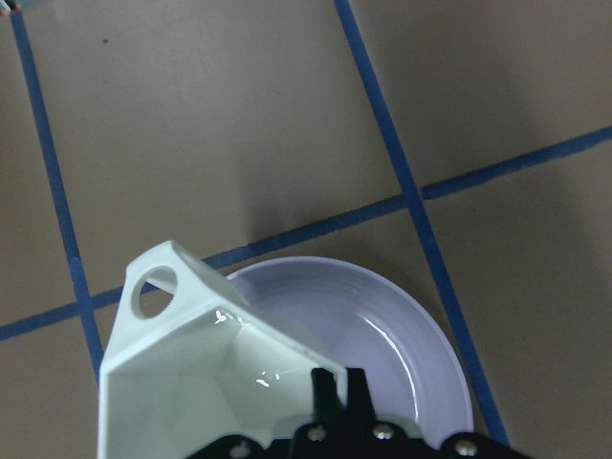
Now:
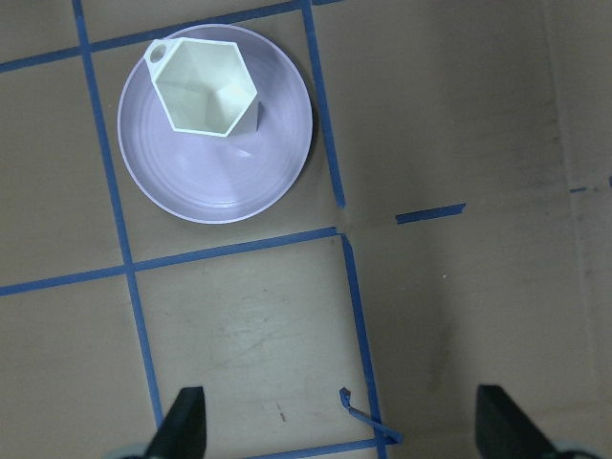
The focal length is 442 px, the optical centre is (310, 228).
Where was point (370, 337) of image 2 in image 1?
out of view
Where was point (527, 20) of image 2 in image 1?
out of view
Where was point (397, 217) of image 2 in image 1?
out of view
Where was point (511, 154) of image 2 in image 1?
out of view
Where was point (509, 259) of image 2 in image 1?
out of view
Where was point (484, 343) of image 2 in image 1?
out of view
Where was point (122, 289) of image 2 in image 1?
out of view
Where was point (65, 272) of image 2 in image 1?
out of view
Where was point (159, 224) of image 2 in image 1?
out of view
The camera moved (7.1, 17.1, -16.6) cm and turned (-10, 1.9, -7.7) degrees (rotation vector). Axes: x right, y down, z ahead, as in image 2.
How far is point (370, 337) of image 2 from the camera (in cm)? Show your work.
Same point in image 1: out of view, so can't triangulate
Depth by eye ≈ 48.3 cm
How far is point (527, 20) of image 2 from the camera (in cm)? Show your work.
Same point in image 1: out of view, so can't triangulate
Depth by eye ≈ 45.4 cm
